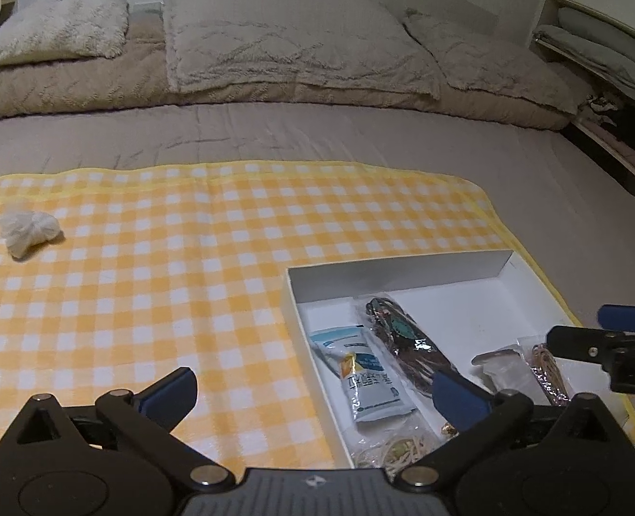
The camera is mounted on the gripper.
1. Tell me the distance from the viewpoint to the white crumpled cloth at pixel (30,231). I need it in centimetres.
Roughly 30.4 centimetres from the viewpoint.
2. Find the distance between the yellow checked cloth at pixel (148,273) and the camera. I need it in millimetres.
The yellow checked cloth at pixel (148,273) sits about 342 millimetres away.
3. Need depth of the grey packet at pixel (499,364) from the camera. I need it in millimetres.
It's 305 millimetres away.
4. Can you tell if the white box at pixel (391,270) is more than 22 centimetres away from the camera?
yes
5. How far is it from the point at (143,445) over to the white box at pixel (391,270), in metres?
My estimate is 0.323 metres.
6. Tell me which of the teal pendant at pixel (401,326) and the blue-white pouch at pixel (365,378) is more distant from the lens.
The teal pendant is deeper.
